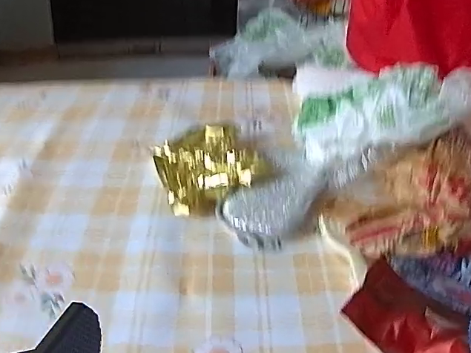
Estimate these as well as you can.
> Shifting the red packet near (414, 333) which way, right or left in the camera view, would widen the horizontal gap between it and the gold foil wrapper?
right
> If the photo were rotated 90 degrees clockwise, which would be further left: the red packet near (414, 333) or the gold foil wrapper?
the red packet
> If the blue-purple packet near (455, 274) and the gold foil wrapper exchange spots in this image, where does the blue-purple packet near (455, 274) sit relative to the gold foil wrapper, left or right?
left
